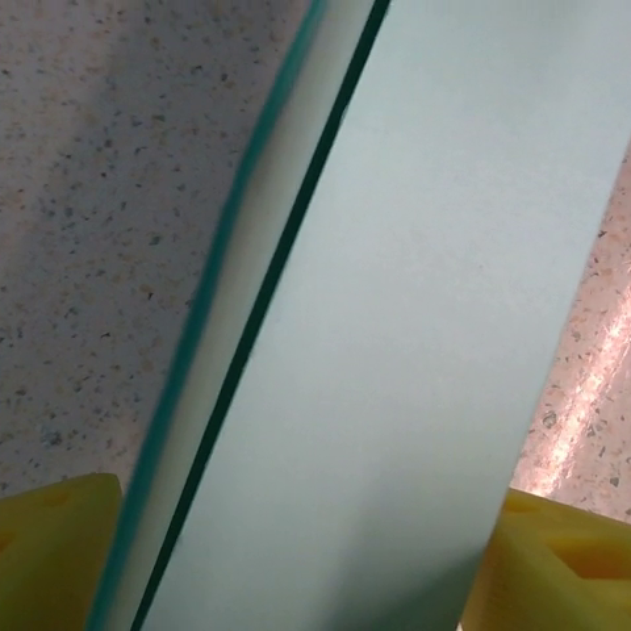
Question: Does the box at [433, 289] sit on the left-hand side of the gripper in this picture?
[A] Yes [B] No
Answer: [B] No

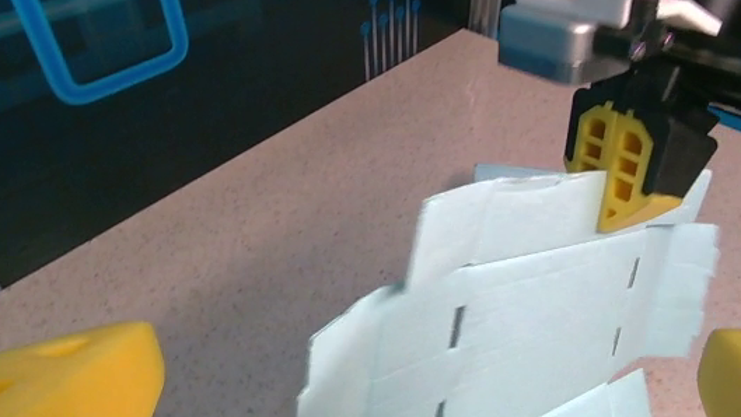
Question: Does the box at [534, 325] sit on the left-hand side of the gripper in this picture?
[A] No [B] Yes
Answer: [A] No

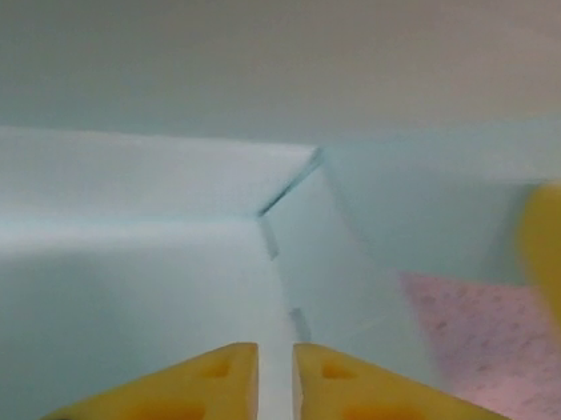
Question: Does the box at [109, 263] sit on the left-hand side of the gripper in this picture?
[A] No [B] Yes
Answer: [B] Yes

